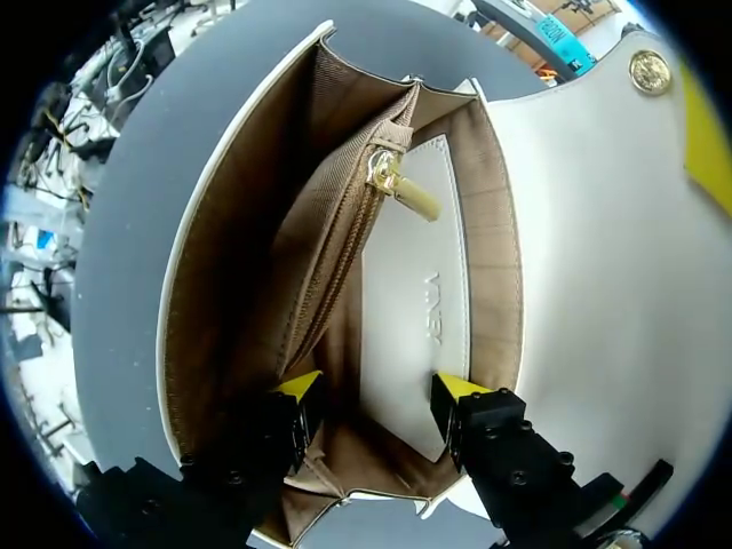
Measured from the camera, the spot at (211, 111) is 13.4 cm away.
Seen from the camera, the spot at (187, 188) lies at a depth of 13.2 cm.
Taking depth into account, the spot at (187, 188) and the spot at (203, 166) are 2.1 cm apart.
